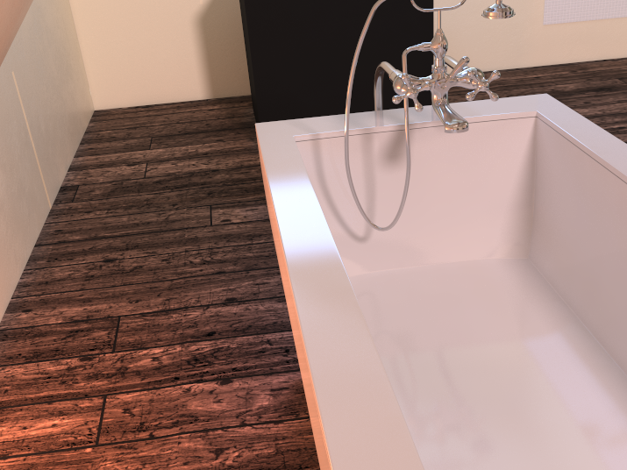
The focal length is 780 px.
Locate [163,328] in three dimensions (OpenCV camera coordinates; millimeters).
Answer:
(-466, 290, 2415)

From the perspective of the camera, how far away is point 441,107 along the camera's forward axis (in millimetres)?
1746

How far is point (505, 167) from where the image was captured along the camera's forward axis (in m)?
2.02

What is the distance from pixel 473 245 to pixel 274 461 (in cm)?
75

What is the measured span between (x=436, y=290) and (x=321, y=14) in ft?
6.66

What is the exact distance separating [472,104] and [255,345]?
93cm

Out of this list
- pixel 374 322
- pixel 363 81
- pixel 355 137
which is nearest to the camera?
pixel 374 322

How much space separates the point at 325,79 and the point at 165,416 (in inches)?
83.7

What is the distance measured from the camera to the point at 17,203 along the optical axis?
2.87 metres

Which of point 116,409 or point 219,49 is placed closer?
point 116,409

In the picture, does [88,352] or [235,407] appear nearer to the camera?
[235,407]

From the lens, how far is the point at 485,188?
6.65 feet

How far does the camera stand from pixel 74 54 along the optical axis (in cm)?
439

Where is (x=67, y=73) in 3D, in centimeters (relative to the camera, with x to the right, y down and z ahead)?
(-131, -86, 413)

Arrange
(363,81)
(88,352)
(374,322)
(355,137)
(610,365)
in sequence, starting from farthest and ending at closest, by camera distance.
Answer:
(363,81) → (88,352) → (355,137) → (374,322) → (610,365)

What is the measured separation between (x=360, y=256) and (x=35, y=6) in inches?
94.8

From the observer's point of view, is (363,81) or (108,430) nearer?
(108,430)

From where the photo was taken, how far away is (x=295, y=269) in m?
1.29

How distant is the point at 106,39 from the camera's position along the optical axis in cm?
457

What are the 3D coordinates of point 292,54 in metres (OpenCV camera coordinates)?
(-0.10, -0.85, 3.64)

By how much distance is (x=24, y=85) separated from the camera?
320 cm

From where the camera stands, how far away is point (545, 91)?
176 inches

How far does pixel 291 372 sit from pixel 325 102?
191cm
